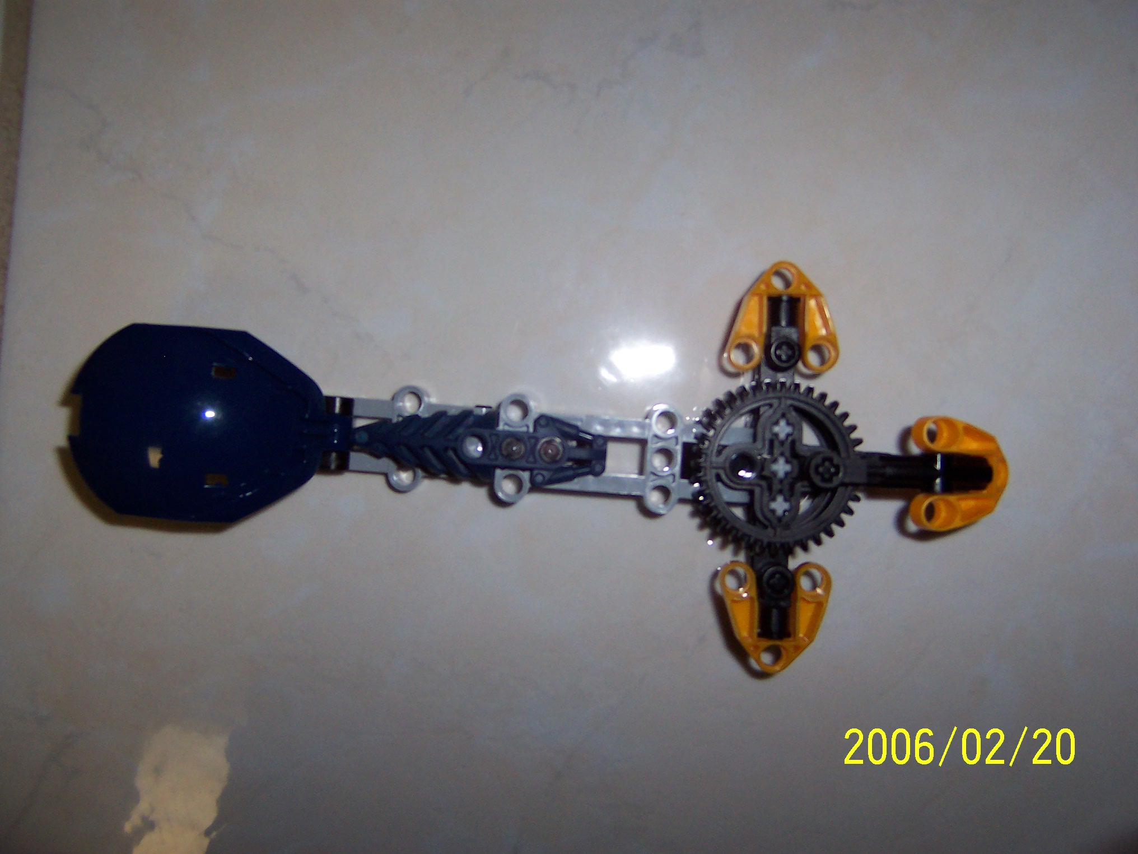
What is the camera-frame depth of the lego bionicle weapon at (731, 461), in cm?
25.3
